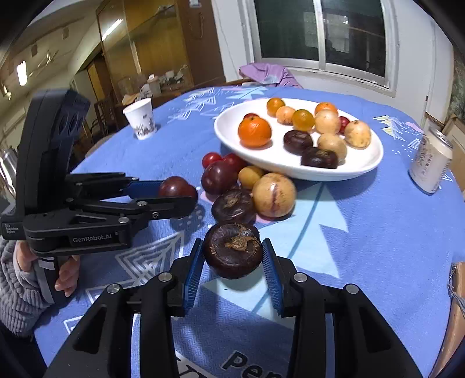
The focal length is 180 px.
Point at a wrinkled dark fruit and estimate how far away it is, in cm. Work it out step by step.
Location: (233, 249)
Edges: (204, 256), (260, 243)
Size in pixels = sqrt((260 - 204)**2 + (256 - 243)**2) = 57 px
Real size ~ 3.7 cm
Distance from the camera = focal length * real size / size in pixels = 180 * 3.7 / 57 = 11.7 cm
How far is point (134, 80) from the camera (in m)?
1.401
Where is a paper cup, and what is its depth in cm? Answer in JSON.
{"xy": [138, 113], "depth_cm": 32.2}
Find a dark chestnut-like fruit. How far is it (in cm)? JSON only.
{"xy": [314, 156], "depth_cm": 17.3}
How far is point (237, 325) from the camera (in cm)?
10.9
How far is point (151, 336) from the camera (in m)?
0.042
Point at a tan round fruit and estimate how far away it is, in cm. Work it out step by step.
Location: (273, 193)
Edges: (269, 217), (278, 173)
Size in pixels = sqrt((278 - 269)**2 + (217 - 173)**2) = 45 px
Real size ~ 4.2 cm
Distance from the camera = focal length * real size / size in pixels = 180 * 4.2 / 45 = 16.8 cm
